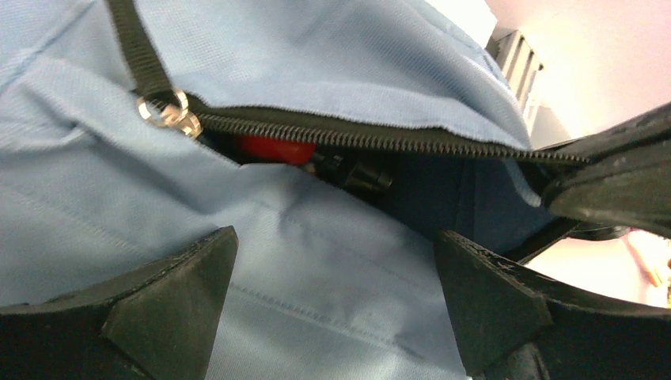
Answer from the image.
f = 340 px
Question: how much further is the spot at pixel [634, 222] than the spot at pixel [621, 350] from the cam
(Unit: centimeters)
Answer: 4.2cm

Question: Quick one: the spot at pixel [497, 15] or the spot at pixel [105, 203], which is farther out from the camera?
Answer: The spot at pixel [497, 15]

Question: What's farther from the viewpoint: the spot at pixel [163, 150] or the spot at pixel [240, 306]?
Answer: The spot at pixel [240, 306]

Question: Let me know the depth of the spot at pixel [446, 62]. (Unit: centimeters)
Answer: 11.4cm

